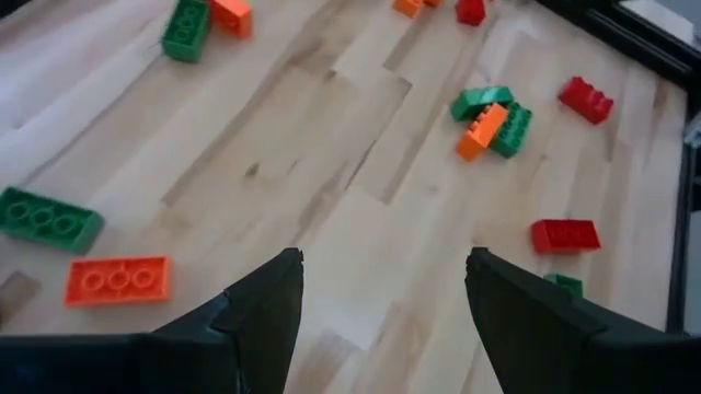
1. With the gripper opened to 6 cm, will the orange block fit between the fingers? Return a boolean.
true
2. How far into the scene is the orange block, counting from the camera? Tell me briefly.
The orange block is at a depth of 25.7 cm.
